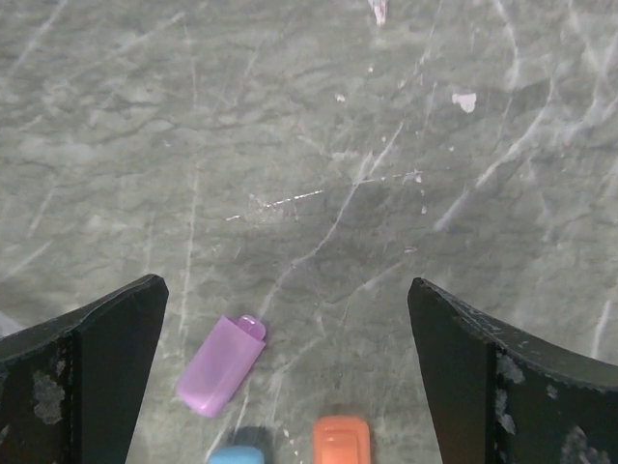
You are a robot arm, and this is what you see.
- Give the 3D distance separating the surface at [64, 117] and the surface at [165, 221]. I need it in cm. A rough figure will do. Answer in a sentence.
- In the real scene, the surface at [64, 117] and the surface at [165, 221] are separated by 10 centimeters, point to point.
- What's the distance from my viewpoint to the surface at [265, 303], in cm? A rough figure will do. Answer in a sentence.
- Measured from the camera, the surface at [265, 303] is 20 centimeters away.
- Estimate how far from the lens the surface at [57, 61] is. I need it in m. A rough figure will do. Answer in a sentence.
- Along the camera's viewing axis, the surface at [57, 61] is 0.26 meters out.
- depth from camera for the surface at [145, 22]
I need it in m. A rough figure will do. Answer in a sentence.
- The range from the camera to the surface at [145, 22] is 0.26 meters.
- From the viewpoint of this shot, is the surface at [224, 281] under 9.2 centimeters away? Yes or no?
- no
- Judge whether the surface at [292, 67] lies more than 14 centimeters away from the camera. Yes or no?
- yes
